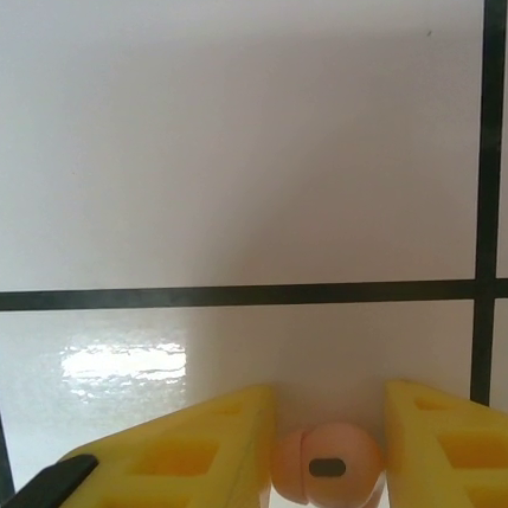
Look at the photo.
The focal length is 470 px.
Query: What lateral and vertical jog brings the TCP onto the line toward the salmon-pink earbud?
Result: Left by 0 mm, down by 8 mm
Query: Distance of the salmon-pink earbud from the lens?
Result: 90 mm
